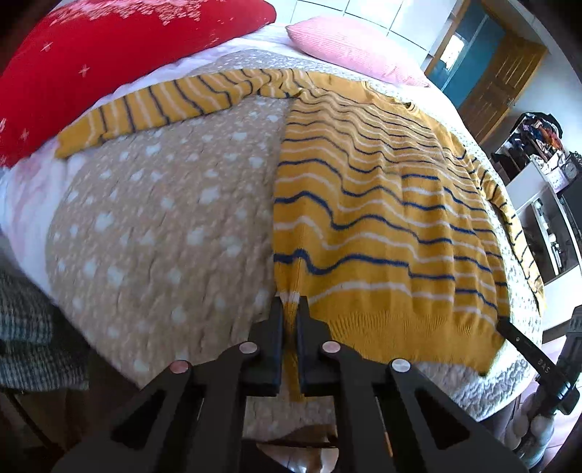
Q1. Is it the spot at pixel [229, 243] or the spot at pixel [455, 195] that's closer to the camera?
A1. the spot at pixel [229, 243]

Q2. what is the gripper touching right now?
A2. the bottom edge of the yellow sweater

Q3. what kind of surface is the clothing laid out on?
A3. it's laid out on a bed with a speckled grey and white cover.

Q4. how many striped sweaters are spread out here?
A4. there is one striped sweater.

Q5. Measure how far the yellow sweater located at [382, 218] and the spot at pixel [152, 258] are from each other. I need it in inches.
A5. 7.0 inches

